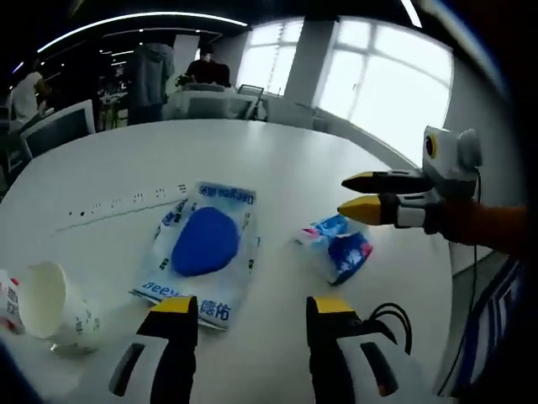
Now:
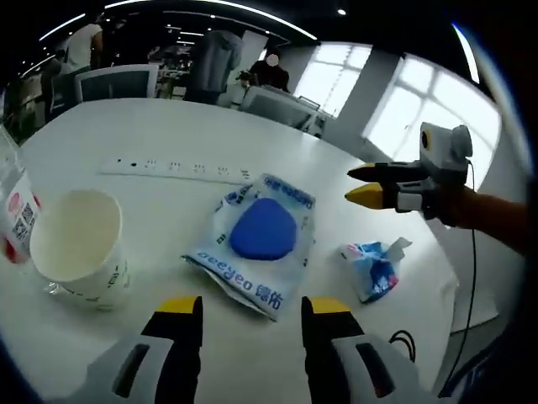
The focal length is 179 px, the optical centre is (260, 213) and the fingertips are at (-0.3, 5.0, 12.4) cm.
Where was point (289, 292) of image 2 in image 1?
[237, 299]
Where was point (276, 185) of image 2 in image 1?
[211, 191]
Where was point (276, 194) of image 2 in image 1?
[212, 201]
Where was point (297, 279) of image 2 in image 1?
[243, 283]
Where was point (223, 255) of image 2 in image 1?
[167, 280]
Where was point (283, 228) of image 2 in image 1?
[224, 234]
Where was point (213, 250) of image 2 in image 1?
[157, 277]
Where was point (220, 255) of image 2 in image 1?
[164, 280]
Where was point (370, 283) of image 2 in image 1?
[333, 263]
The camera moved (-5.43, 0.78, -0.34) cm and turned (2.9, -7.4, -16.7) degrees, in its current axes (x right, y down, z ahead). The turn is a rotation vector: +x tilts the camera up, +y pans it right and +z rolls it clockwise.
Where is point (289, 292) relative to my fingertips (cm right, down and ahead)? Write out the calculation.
Same point in image 1: (237, 299)
Lens distortion: too large to triangulate
Depth by eye ≈ 16.3 cm
Right of the camera ≈ 2.9 cm
Down from the camera ≈ 7.7 cm
Offset = (right, down, depth) - fingertips = (2.9, 7.7, 16.3) - (-0.3, 5.0, 12.4) = (3.2, 2.7, 3.9) cm
Would closing now pinch that exact spot? no
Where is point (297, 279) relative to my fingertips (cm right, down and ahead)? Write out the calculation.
Same point in image 1: (243, 283)
Lens distortion: small
Corrected for the turn = (243, 283) rotated by (-2.9, 7.4, 16.7) degrees = (245, 288)
Parallax in x = 245 - 297 = -52 px
Pixels from centre = 245 - 260 = -15 px
Depth = (focal length * move right - pixels from centre * move ahead) / parallax = (179 * (-5.43) - (-15) * (-0.34)) / (-52) = (-971.97 - 5.1) / (-52) = -977.07 / (-52) = 18.8 cm
Right of the camera ≈ 4.1 cm
Down from the camera ≈ 7.3 cm
Offset = (right, down, depth) - fingertips = (4.1, 7.3, 18.8) - (-0.3, 5.0, 12.4) = (4.4, 2.3, 6.4) cm
Would closing now pinch that exact spot? no
